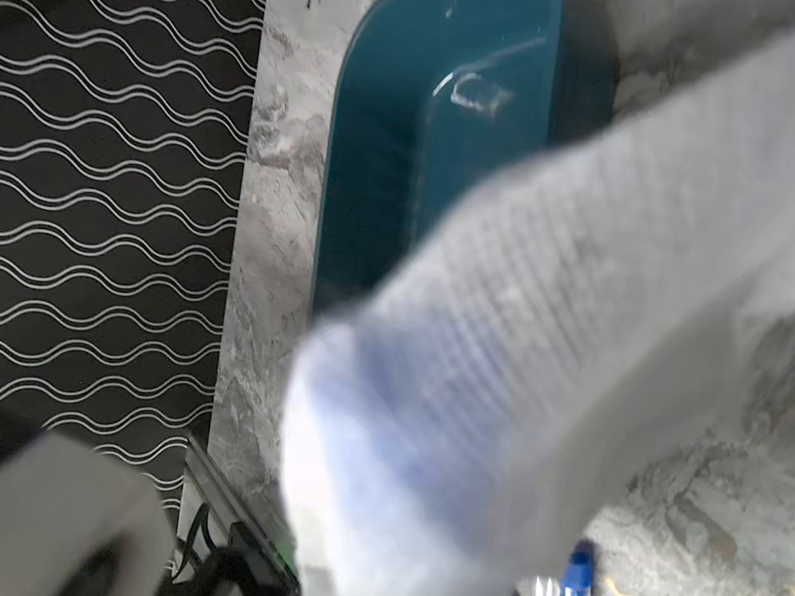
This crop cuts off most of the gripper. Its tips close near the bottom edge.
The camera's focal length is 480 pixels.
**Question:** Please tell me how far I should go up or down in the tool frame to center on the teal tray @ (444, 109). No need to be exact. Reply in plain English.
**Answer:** In the gripper's own frame, the vertical correction needed to align with the teal tray @ (444, 109) is 2 inches up.

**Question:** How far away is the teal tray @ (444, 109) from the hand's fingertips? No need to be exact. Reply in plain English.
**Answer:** The gap from the gripper tips to the teal tray @ (444, 109) is around 11 inches.

